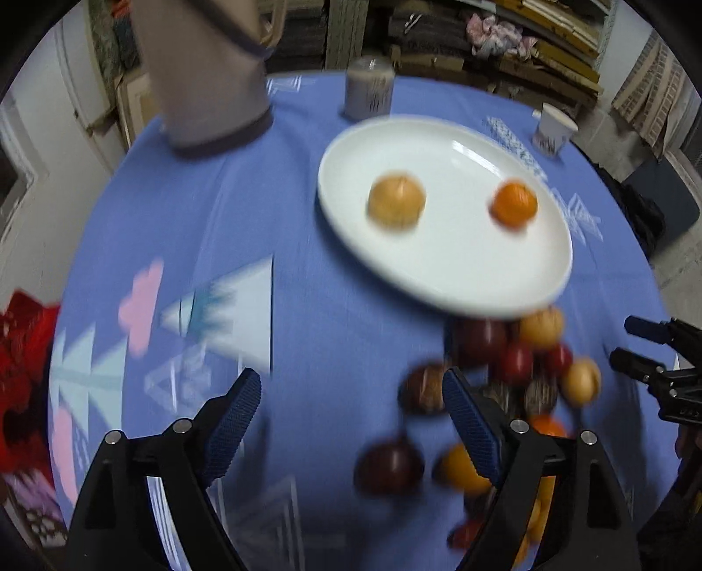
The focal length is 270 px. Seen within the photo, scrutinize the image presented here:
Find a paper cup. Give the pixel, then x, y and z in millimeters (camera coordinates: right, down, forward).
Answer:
[554, 130], at (331, -277, 282)

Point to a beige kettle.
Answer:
[206, 75]

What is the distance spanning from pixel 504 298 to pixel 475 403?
0.14 meters

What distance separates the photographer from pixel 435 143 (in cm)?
27.3

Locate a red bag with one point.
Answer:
(26, 352)

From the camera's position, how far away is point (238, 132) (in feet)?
0.88

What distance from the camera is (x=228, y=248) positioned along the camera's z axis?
0.21 meters

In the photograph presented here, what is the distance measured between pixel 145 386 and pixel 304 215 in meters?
0.20

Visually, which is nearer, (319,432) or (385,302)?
(319,432)

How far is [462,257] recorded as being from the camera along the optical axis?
8.23 inches

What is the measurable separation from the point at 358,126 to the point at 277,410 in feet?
0.89

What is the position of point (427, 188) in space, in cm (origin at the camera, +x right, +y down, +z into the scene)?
(7.4, -10.9, 24.4)

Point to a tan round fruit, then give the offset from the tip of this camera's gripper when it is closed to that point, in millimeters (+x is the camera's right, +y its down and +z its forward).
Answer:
[396,201], offset (33, -107, 59)

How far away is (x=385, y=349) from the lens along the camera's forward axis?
0.18m

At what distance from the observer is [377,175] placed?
0.24 m

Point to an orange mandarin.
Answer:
(513, 204)

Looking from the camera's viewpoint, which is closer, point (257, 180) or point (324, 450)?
point (324, 450)

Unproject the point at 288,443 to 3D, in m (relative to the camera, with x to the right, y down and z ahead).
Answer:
(-0.041, 0.091, 0.150)

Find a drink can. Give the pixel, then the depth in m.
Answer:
(369,88), 0.257 m

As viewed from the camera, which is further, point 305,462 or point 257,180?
point 257,180

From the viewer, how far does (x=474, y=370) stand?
0.16 metres

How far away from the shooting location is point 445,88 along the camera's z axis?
404 mm

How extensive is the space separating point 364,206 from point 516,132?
38.2 centimetres
